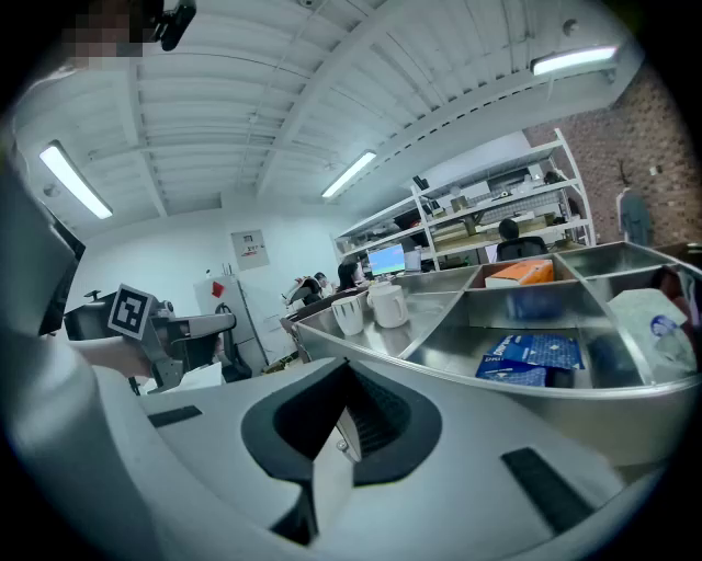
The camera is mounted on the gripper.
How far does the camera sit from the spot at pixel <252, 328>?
209 centimetres
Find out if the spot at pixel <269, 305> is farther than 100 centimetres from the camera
Yes
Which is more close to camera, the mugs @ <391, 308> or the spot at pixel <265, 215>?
The mugs @ <391, 308>
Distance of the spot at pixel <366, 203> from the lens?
364 centimetres
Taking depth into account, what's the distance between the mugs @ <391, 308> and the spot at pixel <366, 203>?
373 centimetres
